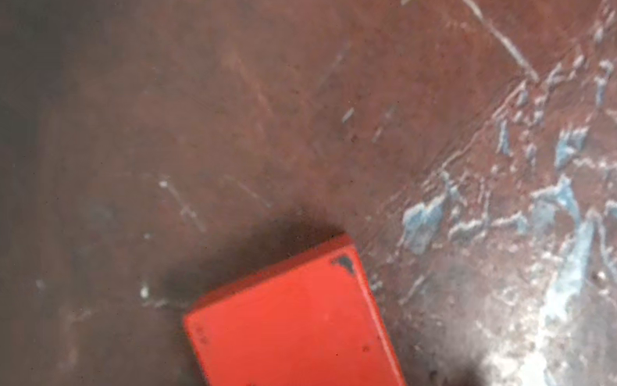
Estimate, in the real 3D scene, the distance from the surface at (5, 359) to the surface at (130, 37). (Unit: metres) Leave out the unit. 0.057
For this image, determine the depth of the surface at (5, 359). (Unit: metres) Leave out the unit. 0.101
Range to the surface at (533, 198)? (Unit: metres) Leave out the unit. 0.100
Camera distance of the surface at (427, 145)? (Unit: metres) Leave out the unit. 0.099
